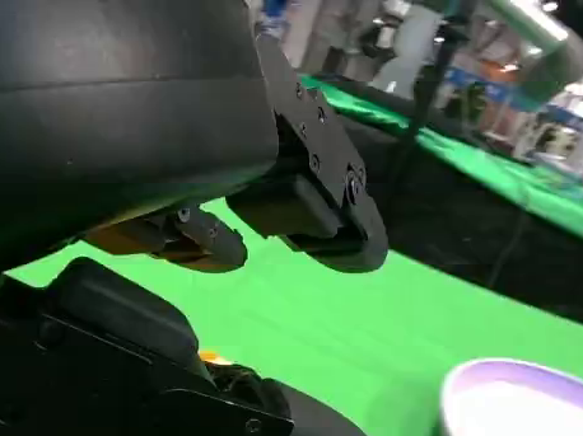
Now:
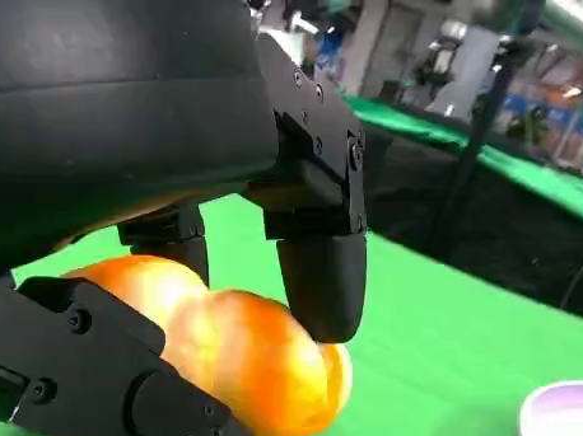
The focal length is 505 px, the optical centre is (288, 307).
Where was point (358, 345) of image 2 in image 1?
[303, 327]
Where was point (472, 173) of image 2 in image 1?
[411, 154]
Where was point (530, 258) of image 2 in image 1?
[462, 236]
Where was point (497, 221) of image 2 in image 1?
[432, 201]
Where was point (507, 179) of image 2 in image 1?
[442, 161]
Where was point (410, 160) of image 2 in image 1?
[352, 139]
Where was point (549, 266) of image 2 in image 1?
[478, 244]
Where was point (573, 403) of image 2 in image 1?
[489, 378]
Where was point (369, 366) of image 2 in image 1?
[313, 347]
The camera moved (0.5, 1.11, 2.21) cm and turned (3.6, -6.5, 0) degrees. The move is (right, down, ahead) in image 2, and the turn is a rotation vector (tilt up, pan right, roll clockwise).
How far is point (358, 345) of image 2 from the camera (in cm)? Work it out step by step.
Match in image 1: (303, 327)
Lens distortion: small
With the camera's turn undone = (303, 327) rotated by (-3.6, 6.5, 0) degrees = (361, 359)
Disparity in y = 359 - 345 = 14 px
Pixels from centre = 359 - 307 = 52 px
Depth = (focal length * move down - pixels from centre * move ahead) / disparity = (505 * 1.11 - 52 * 2.21) / 14 = (560.55 - 114.92) / 14 = 445.63 / 14 = 31.8 cm
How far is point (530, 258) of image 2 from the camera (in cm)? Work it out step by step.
Match in image 1: (462, 236)
Lens distortion: small
With the camera's turn undone = (462, 236) rotated by (-3.6, 6.5, 0) degrees = (528, 266)
Disparity in y = 266 - 258 = 8 px, too small to triangulate
Depth ≈ 83.2 cm
